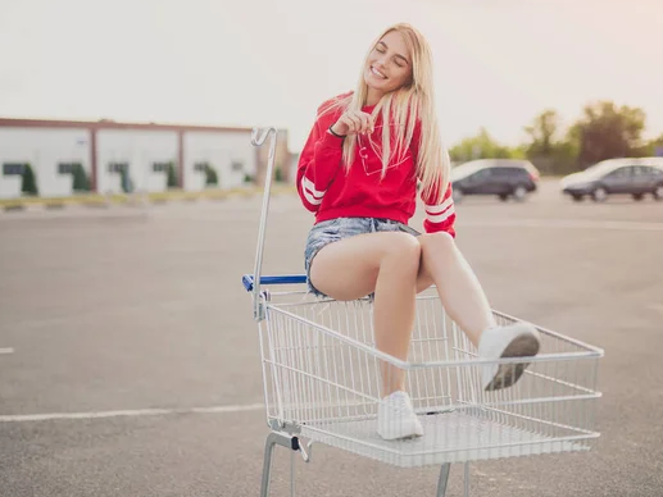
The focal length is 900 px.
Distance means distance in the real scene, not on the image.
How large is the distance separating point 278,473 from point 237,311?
4648mm

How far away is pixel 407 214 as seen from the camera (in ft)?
10.4

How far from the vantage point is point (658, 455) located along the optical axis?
4.73m

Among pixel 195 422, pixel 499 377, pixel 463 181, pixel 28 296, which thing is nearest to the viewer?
pixel 499 377

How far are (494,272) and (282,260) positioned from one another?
337cm

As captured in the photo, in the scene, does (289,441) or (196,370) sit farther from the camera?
(196,370)

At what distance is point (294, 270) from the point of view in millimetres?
12563

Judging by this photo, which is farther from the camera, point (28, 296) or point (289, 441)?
point (28, 296)

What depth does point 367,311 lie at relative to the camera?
3643 mm

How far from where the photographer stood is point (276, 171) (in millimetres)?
61709

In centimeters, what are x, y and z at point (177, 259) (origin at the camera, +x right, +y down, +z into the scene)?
(-238, 17, 1403)

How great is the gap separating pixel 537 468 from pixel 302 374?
2.11 meters

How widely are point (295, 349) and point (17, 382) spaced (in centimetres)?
394

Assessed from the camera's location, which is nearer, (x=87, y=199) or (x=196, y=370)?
(x=196, y=370)

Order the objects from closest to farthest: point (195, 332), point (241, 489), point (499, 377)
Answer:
1. point (499, 377)
2. point (241, 489)
3. point (195, 332)

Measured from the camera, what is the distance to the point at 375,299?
109 inches

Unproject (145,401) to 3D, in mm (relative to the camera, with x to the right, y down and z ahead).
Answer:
(-1199, 988, 5846)

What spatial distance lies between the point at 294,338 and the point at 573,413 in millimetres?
958

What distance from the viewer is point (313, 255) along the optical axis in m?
3.00

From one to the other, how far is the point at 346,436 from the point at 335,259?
0.55 metres

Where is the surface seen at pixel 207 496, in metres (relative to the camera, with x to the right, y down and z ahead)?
(-0.57, 1.14, 4.16)

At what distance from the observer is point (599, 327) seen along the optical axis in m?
8.30

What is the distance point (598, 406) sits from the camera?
18.9ft
